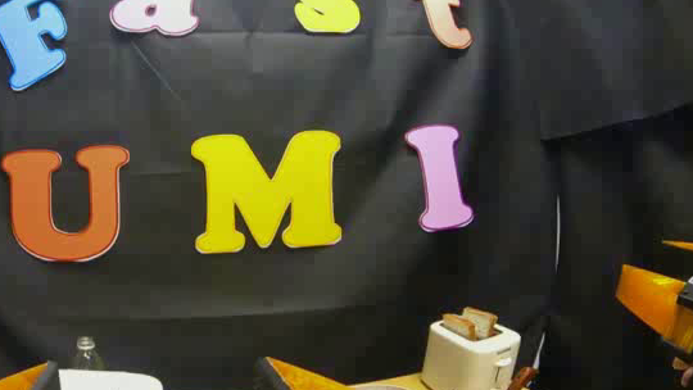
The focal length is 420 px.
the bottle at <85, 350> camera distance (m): 0.469
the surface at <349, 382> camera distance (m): 0.927
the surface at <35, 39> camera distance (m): 0.680
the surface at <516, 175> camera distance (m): 1.010
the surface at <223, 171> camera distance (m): 0.821
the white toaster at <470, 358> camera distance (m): 0.643
